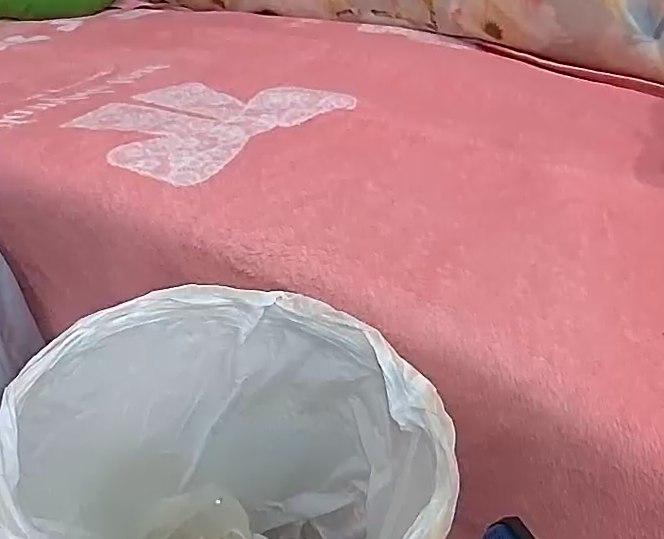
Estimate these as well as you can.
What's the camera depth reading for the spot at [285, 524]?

47.3 centimeters

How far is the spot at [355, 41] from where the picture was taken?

89.7 centimeters

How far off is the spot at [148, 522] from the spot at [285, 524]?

11.2 centimeters

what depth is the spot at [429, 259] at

41.6 centimeters

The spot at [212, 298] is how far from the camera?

39.8 centimeters

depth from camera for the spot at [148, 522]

44.4 centimeters

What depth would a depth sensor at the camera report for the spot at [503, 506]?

35.5 centimeters

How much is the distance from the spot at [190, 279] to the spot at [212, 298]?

5.9 centimeters

